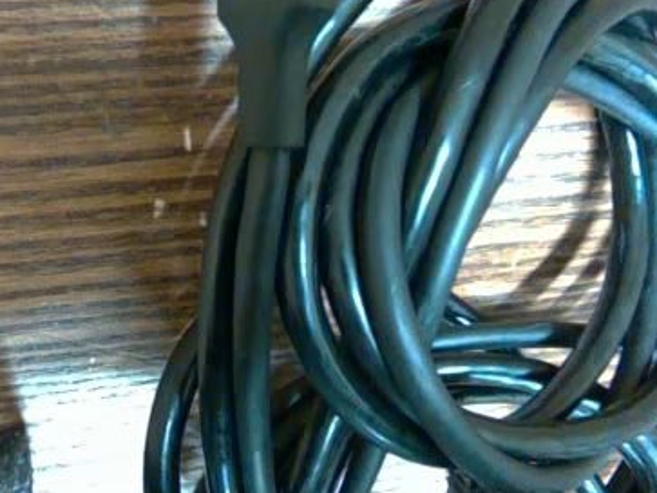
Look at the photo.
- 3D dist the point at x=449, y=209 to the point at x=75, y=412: 66 millimeters
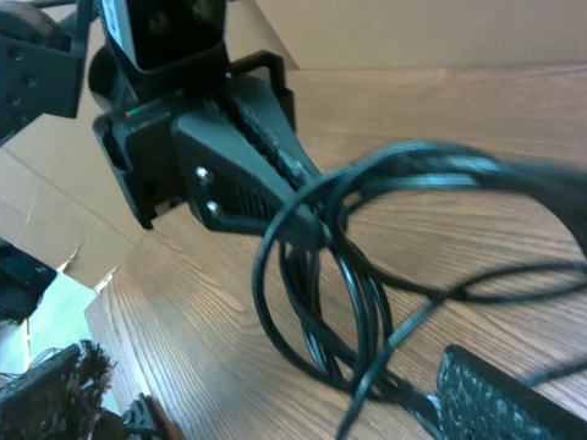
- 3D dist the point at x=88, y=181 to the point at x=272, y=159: 833 millimeters
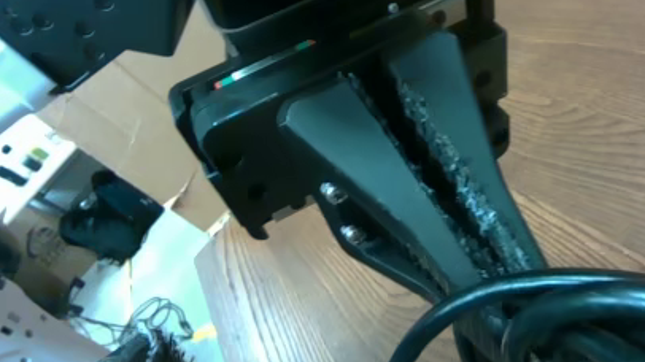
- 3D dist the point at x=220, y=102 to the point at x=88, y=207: 3791 millimeters
